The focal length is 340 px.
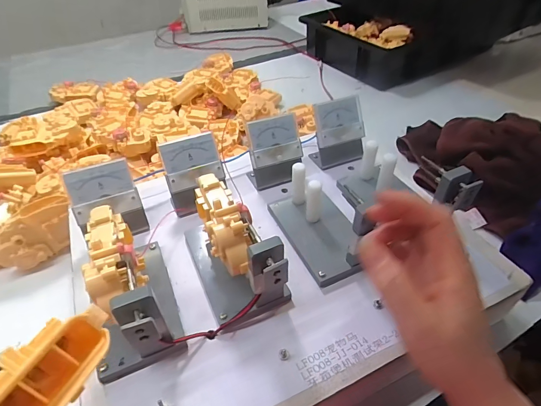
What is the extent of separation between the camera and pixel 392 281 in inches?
8.69

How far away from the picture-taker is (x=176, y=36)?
1072 mm

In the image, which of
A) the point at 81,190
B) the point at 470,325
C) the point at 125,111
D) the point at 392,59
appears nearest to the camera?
the point at 470,325

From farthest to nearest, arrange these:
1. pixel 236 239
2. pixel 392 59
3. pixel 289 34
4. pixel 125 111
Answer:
pixel 289 34 > pixel 392 59 > pixel 125 111 > pixel 236 239

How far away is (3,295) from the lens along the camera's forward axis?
1.332ft

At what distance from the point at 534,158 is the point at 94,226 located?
53.8 cm

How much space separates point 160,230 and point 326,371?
225 mm

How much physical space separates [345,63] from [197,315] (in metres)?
0.705

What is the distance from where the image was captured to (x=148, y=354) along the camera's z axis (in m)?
0.274

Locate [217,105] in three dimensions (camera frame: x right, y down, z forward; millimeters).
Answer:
(-104, -191, 674)

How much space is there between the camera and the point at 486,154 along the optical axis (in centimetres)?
49.1

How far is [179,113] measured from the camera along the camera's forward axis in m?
0.655

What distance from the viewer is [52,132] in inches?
21.61

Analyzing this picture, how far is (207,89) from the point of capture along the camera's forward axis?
2.272ft

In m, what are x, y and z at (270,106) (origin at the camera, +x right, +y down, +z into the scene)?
(0.001, -0.165, 0.587)

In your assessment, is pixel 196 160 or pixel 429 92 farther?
pixel 429 92

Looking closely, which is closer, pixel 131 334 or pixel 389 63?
pixel 131 334

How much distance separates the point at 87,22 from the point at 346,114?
2.221m

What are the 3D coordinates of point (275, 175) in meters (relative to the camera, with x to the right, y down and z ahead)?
(0.006, -0.034, 0.425)

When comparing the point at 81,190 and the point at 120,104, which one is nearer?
the point at 81,190

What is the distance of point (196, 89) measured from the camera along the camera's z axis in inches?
25.98

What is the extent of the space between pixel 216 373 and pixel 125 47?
0.962 m

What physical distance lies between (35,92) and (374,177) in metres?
0.805
